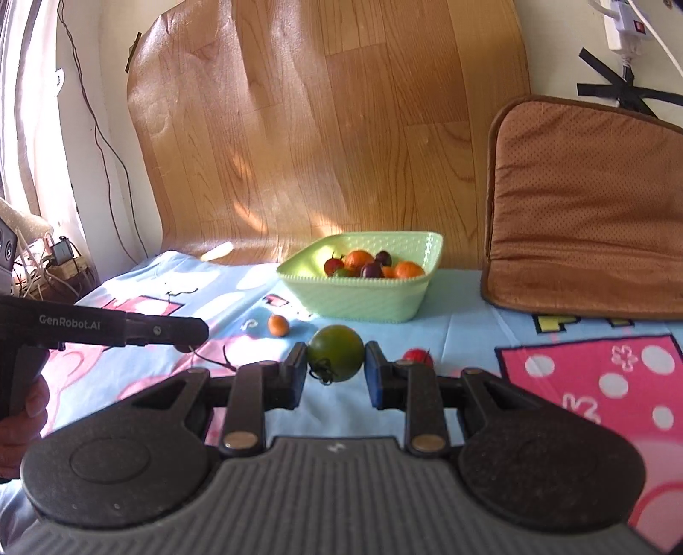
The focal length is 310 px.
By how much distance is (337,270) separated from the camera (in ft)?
1.306

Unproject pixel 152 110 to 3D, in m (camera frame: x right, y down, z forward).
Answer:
(-0.390, -0.353, 0.539)

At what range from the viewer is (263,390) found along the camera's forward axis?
0.081 meters

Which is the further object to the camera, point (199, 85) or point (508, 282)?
point (199, 85)

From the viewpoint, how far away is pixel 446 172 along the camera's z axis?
406 mm

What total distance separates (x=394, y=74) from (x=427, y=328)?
0.316m

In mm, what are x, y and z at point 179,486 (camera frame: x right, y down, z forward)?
(-26, 36, 41)

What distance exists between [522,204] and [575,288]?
0.135 meters

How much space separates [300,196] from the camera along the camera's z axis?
0.510 meters

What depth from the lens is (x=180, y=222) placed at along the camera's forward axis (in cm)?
66.4

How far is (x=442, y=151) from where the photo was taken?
1.286 ft

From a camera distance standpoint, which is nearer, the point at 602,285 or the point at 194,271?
the point at 602,285

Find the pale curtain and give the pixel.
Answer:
(17, 107)

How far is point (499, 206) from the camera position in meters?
0.379

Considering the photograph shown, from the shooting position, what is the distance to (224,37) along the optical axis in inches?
16.30

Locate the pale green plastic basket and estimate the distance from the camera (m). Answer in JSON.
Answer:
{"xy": [363, 295], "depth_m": 0.302}

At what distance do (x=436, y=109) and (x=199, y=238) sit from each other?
1.762 ft

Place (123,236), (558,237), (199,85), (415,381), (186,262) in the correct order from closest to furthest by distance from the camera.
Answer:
1. (415,381)
2. (558,237)
3. (199,85)
4. (186,262)
5. (123,236)

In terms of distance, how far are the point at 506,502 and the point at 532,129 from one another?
1.360ft
